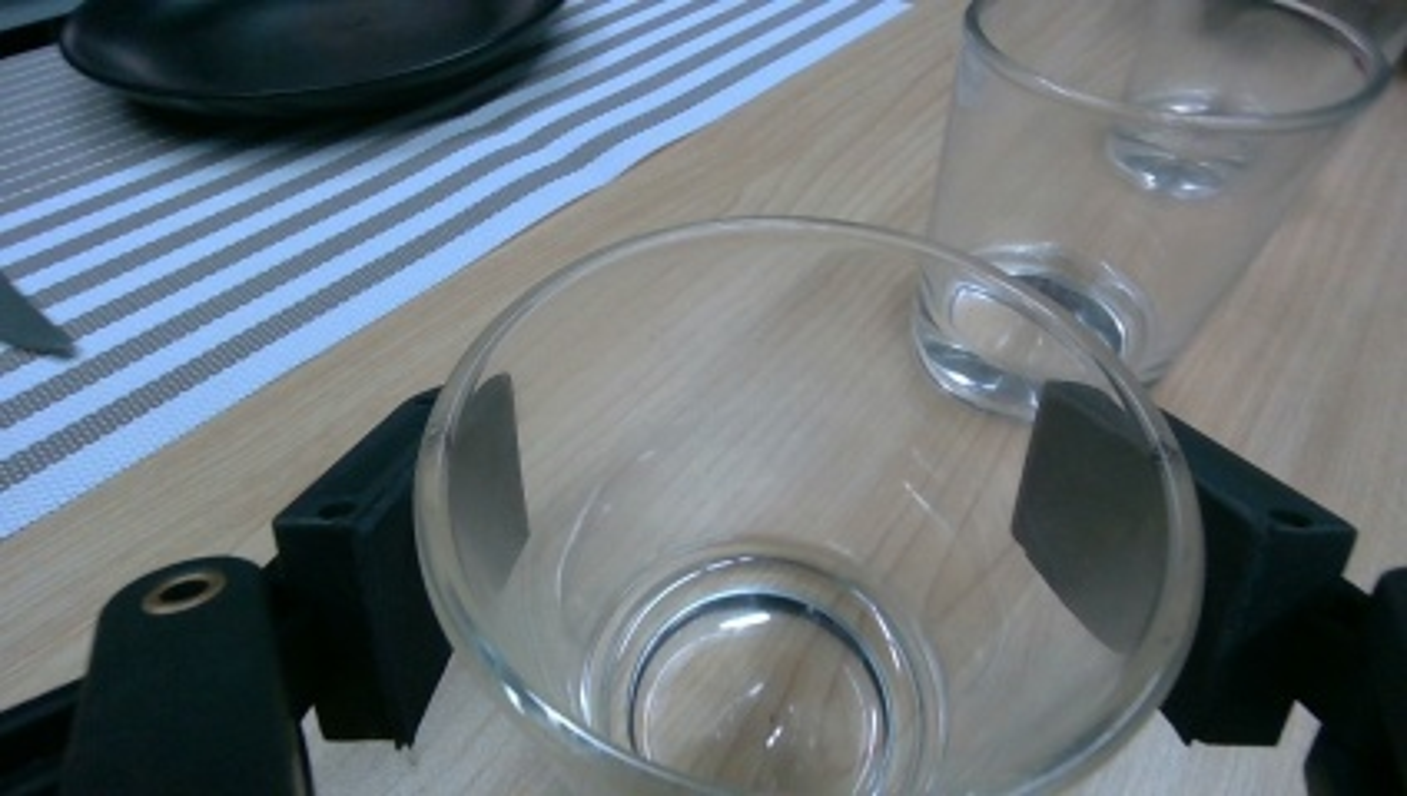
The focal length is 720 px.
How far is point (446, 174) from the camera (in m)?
0.265
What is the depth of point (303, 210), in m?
0.249
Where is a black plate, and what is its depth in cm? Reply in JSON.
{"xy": [300, 51], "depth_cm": 32.7}
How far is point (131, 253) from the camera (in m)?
0.234
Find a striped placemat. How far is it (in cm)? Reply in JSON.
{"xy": [330, 217], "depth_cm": 24.7}
